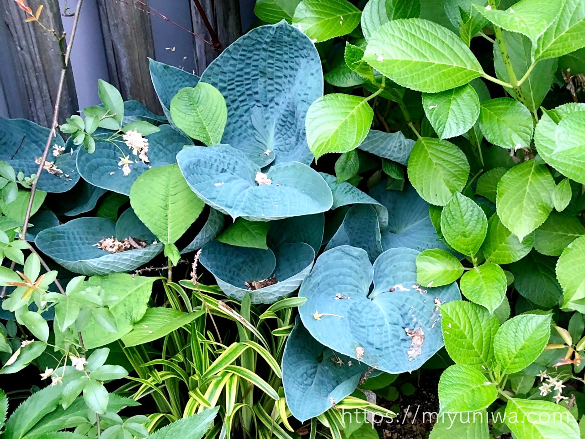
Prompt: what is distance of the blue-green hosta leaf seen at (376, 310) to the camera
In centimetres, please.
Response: The camera is 92.4 centimetres from the blue-green hosta leaf seen at (376, 310).

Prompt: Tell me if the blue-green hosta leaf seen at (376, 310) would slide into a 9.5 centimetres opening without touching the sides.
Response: no

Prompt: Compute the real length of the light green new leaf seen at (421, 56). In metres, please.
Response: My estimate is 0.161 metres.

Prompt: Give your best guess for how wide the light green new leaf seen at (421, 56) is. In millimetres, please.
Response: That'd be about 93 millimetres.

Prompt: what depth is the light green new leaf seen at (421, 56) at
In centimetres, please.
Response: The camera is 87.0 centimetres from the light green new leaf seen at (421, 56).

